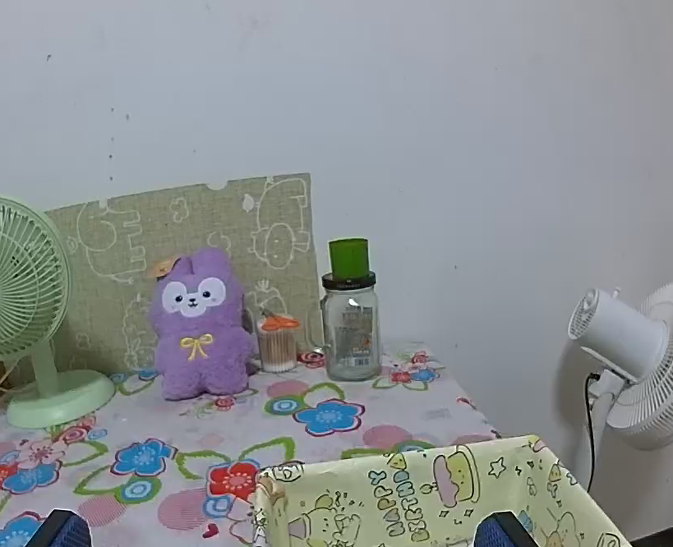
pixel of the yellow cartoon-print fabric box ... [436, 496]
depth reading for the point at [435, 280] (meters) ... 0.822
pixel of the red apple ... Red apple not found
